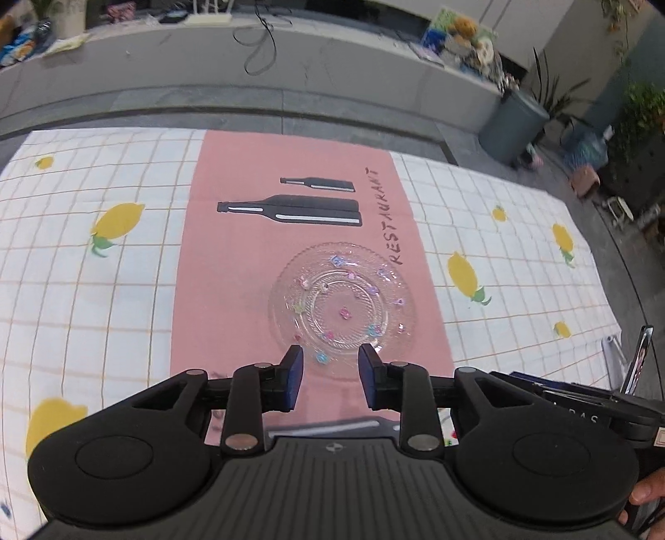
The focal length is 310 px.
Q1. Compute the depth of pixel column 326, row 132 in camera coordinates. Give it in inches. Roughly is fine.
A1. ~43in.

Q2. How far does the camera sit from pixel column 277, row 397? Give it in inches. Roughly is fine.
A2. ~4in.

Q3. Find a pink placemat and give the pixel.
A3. column 233, row 266

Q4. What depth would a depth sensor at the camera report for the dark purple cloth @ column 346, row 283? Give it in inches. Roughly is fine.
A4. Dark purple cloth not visible.

